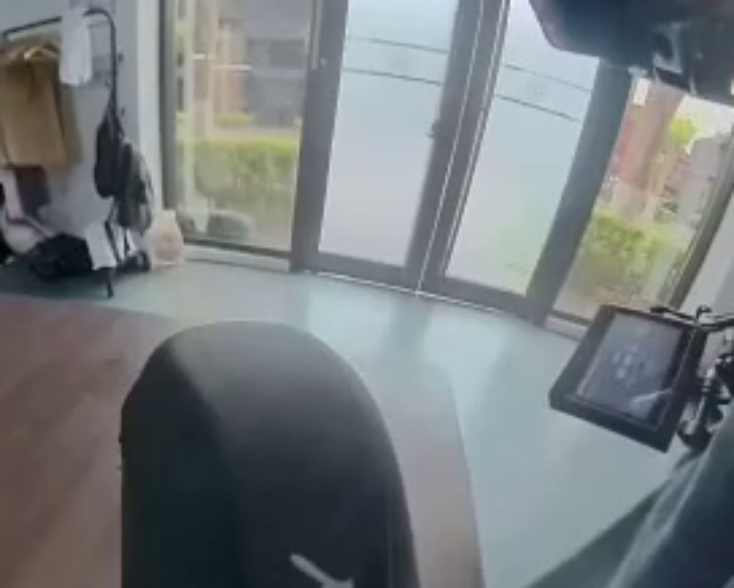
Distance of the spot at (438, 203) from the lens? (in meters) ~2.577 meters
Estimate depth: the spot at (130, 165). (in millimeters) ~2009 millimeters
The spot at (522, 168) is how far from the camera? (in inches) ~96.9 inches
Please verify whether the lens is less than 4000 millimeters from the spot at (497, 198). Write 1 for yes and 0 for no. 1
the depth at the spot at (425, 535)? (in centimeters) ~28.3 centimeters
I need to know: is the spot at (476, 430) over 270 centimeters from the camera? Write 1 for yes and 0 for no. 0
